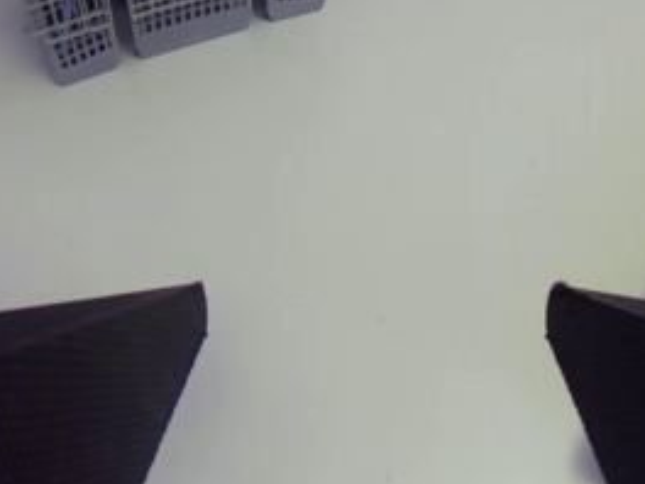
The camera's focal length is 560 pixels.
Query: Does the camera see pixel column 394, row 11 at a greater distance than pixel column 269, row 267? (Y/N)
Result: Y
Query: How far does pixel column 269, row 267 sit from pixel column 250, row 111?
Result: 11.1 cm
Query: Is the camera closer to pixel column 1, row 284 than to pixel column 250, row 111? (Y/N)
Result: Y
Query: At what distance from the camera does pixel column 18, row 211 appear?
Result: 29.8 cm
